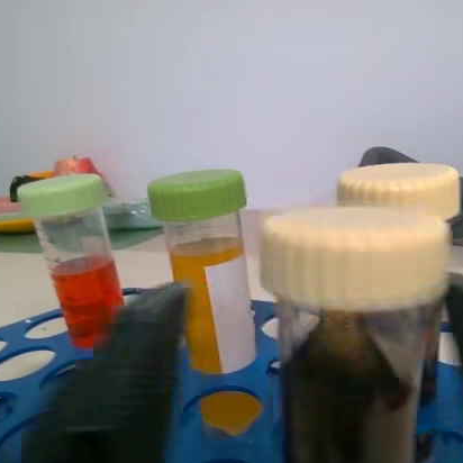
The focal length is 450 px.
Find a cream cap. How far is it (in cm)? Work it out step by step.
Position in the image: (346, 259)
Endpoints: (260, 256), (446, 261)
Apparent span = √((446 - 260)² + (261 - 256)²) = 186 px
Real span ≈ 2.9 cm
Distance = focal length · real span / apparent span = 450 · 2.9 / 186 = 7.0 cm
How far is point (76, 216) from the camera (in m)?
0.19
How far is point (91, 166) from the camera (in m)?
0.71
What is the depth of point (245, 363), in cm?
17.7
